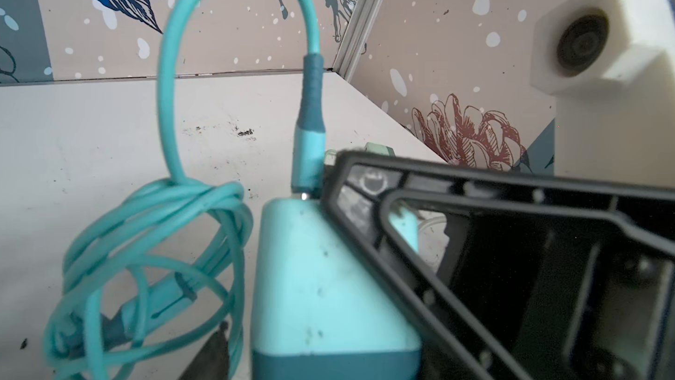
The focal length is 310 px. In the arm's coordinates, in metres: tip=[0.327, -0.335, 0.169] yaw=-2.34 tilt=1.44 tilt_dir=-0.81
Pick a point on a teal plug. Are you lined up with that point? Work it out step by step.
Teal plug: at (327, 301)
Where the gripper would land if it went straight down: (312, 341)
Offset right in the image ~ -0.007 m, ignoring height (the point only appears right of the landing spot because of the viewpoint)
Offset up in the image ~ -0.008 m, ignoring height (the point only appears above the landing spot because of the viewpoint)
Image right, in the arm's axes = (cos(yaw), sin(yaw)) = (cos(-2.34), sin(-2.34)) = (-0.696, -0.718)
Image up, in the arm's axes = (-sin(yaw), cos(yaw)) = (0.718, -0.696)
Move = offset right * image right + offset up * image up = -0.007 * (-0.696, -0.718) + (-0.008) * (0.718, -0.696) = (-0.001, 0.011) m
New position = tip + move = (0.327, -0.335) + (-0.001, 0.011) = (0.326, -0.324) m
Distance to move = sqrt((-0.001)**2 + 0.011**2) = 0.011 m
Lined up (within 0.02 m)? 0.011 < 0.02, so yes
